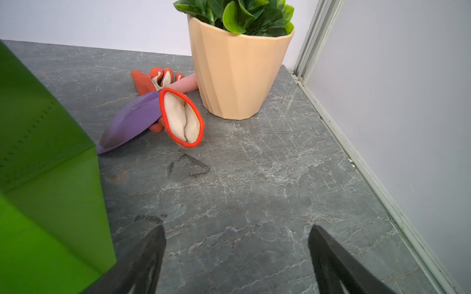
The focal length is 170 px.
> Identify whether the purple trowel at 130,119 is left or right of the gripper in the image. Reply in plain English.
Measured against the claw, the purple trowel at 130,119 lies left.
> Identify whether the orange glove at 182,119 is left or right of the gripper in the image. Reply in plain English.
Measured against the claw, the orange glove at 182,119 lies left.
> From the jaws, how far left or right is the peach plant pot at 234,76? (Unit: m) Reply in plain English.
Seen from the wrist camera, the peach plant pot at 234,76 is offset from the fingertips by 0.005m to the left.
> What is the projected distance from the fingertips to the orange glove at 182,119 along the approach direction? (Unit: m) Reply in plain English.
The approach-axis offset between the TCP and the orange glove at 182,119 is 0.117m.
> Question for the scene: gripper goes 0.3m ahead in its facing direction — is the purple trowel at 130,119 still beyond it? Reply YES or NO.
NO
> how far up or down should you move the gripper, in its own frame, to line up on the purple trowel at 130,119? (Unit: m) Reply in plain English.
The up/down move of the end effector in its own frame that lines it up with the purple trowel at 130,119 is 0.022m up.
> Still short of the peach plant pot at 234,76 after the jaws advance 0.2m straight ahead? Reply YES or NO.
NO
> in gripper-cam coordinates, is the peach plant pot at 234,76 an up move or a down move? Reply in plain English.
To aim directly at the peach plant pot at 234,76, the end effector must shift, in its own camera frame, up.
